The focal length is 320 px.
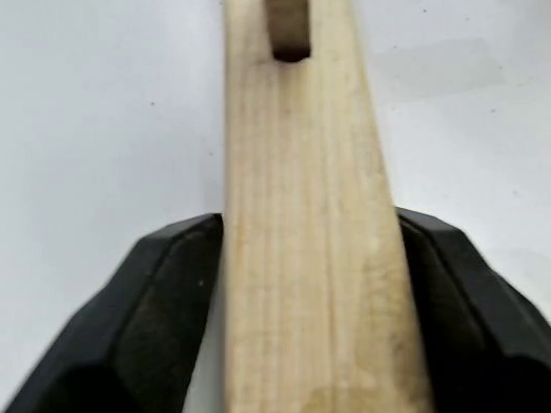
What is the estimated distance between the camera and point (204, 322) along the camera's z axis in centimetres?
8.1

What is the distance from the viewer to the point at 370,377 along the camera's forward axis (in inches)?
2.49

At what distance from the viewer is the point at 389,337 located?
66 millimetres

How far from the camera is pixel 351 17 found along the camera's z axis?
10.1cm

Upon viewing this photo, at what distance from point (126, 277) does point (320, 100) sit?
0.066 metres

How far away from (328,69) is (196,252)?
63 mm

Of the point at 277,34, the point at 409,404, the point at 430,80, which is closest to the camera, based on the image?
the point at 409,404

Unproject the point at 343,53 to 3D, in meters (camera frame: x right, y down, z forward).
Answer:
(0.020, -0.046, 0.095)

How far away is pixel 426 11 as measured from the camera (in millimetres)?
141

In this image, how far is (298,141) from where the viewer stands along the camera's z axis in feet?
0.278

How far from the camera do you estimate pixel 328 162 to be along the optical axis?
3.22 inches

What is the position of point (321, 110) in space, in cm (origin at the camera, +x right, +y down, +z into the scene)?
(1.3, -2.6, 8.8)

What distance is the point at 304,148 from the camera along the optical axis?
0.084 meters

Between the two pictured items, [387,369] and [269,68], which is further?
[269,68]

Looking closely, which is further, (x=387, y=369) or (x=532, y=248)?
(x=532, y=248)

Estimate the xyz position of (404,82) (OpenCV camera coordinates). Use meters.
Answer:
(0.051, -0.049, 0.126)

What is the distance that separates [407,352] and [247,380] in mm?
33

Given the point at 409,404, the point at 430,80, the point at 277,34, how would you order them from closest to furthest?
the point at 409,404
the point at 277,34
the point at 430,80

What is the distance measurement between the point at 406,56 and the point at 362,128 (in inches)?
2.67

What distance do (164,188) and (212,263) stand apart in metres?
0.040

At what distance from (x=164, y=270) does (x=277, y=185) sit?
34 millimetres

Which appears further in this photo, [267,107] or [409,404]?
[267,107]

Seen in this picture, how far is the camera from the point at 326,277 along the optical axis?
7.1 cm
